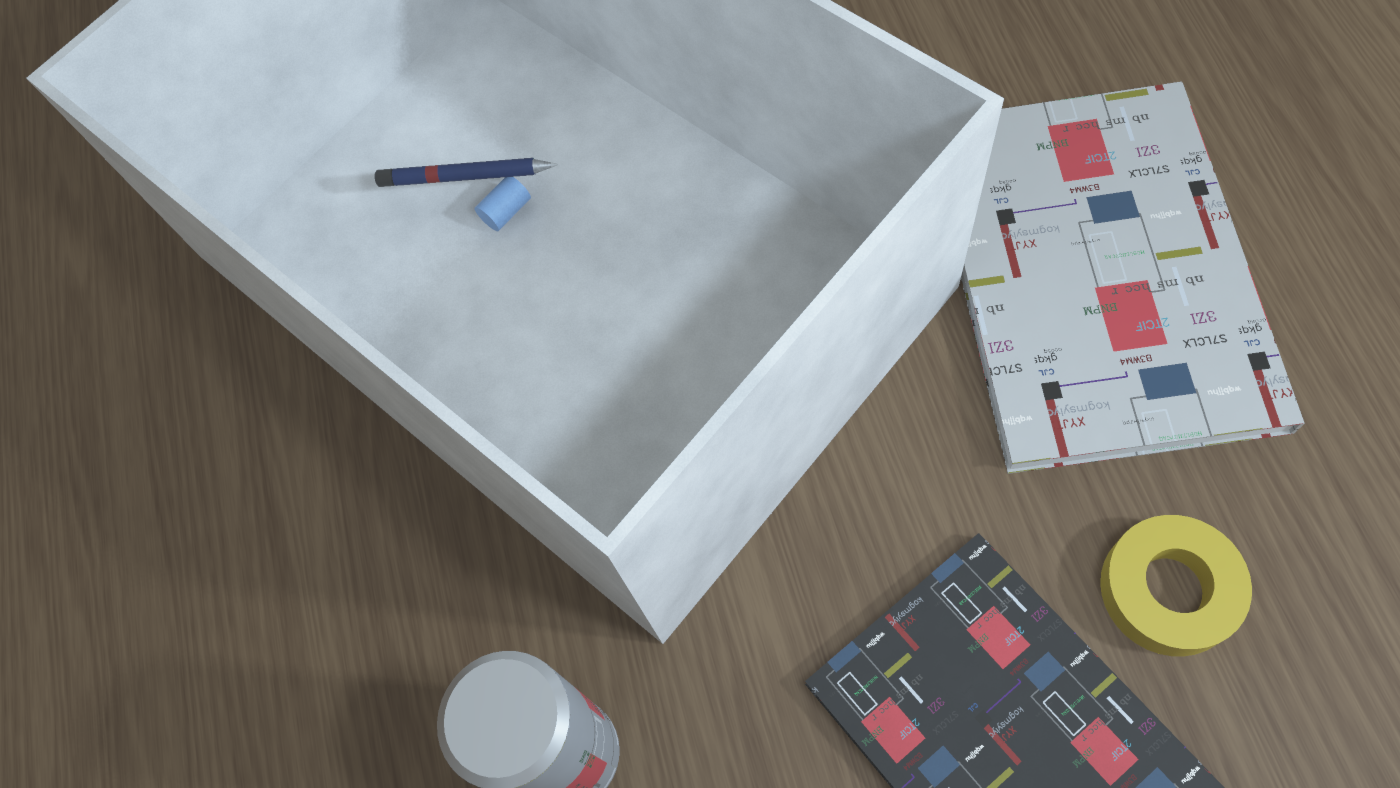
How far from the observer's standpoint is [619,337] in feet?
2.145

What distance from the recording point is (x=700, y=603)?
0.592 meters

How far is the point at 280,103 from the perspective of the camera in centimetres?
67.9

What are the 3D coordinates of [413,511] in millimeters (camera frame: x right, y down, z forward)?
(-157, 64, 626)

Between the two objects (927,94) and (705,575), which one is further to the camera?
(705,575)

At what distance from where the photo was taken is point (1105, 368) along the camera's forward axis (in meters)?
0.606

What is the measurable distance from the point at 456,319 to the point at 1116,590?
389mm

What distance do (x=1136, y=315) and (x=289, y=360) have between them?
480mm

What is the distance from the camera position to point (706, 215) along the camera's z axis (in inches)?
26.80

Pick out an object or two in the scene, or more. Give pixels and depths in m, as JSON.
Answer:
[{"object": "pen", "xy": [460, 172], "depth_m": 0.675}, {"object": "cylinder", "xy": [502, 203], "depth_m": 0.676}]

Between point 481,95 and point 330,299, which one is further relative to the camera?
point 481,95

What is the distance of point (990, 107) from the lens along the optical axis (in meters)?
0.493

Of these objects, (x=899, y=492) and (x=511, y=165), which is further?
(x=511, y=165)

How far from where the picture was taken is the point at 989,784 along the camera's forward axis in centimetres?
53.5

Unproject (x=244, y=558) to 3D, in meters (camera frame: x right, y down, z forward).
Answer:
(-0.249, 0.090, 0.625)

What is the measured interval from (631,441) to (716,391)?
0.180 ft

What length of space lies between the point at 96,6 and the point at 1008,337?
0.660 metres

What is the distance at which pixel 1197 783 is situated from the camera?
52.7cm
